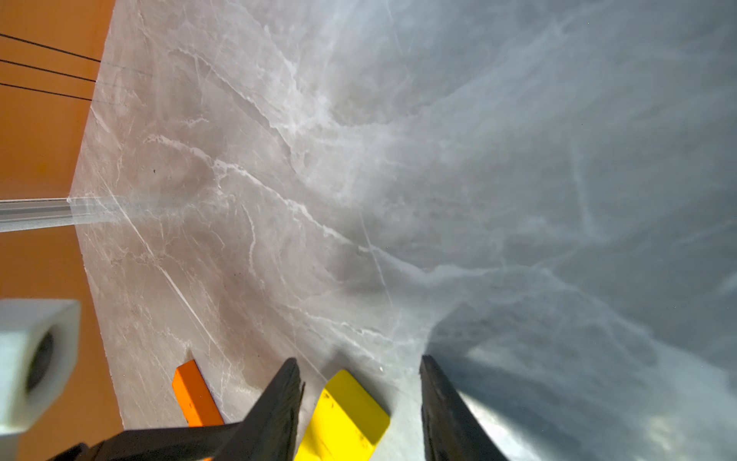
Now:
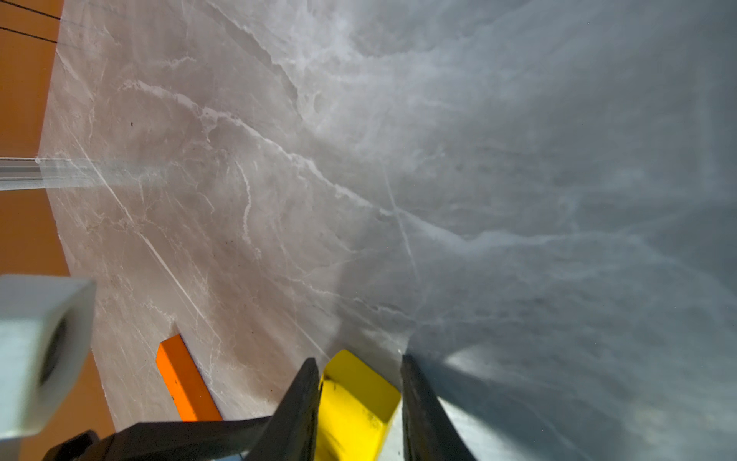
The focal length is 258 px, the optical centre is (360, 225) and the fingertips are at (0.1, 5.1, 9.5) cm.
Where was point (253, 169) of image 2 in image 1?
[257, 211]
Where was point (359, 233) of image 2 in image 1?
[343, 266]
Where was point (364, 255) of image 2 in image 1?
[348, 285]
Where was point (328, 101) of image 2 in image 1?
[314, 158]
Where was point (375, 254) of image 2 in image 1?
[357, 284]
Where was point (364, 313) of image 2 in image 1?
[351, 336]
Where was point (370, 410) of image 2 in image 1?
[361, 431]
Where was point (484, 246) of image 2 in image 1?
[439, 277]
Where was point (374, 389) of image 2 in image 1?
[364, 407]
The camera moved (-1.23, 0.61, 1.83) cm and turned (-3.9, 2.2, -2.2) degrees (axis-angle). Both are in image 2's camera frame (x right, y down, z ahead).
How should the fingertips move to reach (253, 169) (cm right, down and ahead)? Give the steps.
Match in image 1: (257, 211)
Lens distortion: small, but non-square pixels can throw off triangulation
Depth by eye ~ 12.9 cm
Right of the camera ~ -5.3 cm
Down from the camera ~ -2.6 cm
From the fingertips = (right, down, depth) - fingertips = (-5.3, -2.6, 12.9) - (0.1, 5.1, 9.5) = (-5.4, -7.7, 3.4) cm
Would the fingertips close on that exact spot? no
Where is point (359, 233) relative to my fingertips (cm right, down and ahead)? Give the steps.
Match in image 1: (343, 266)
Lens distortion: small
With the camera's turn undone = (343, 266) rotated by (3.9, -2.2, 2.2) degrees = (332, 247)
Disparity in x = 332 - 359 = -27 px
Pixels from centre = 332 - 360 = -28 px
Depth = (focal length * move right - pixels from centre * move ahead) / disparity = (258 * (-1.23) - (-28) * 1.83) / (-27) = (-317.34 - (-51.24)) / (-27) = -266.1 / (-27) = 9.9 cm
Right of the camera = (x - centre x) * depth / focal length = (359 - 360) * 9.9 / 258 = 0.0 cm
Down from the camera = (y - centre y) * depth / focal length = (233 - 225) * 9.9 / 258 = 0.3 cm
From the fingertips = (right, down, depth) - fingertips = (0.0, 0.3, 9.9) - (0.1, 5.1, 9.5) = (-0.1, -4.8, 0.4) cm
Would the fingertips close on that exact spot? no
